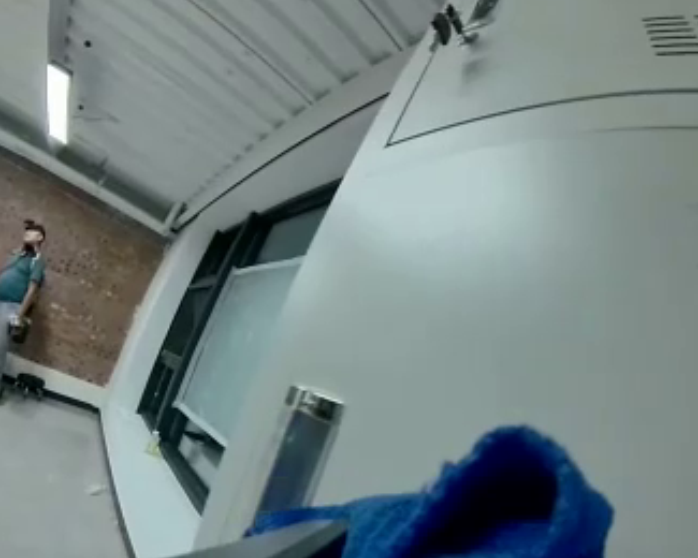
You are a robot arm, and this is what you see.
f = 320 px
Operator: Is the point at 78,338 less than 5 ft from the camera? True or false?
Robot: false
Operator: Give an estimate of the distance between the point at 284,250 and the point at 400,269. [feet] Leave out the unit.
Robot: 7.9
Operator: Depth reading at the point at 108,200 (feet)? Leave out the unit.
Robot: 11.6
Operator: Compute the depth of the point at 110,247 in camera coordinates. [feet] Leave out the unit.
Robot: 11.9
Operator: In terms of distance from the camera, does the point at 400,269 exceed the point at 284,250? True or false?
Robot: false
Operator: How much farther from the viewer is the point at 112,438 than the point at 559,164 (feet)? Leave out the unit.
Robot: 7.2
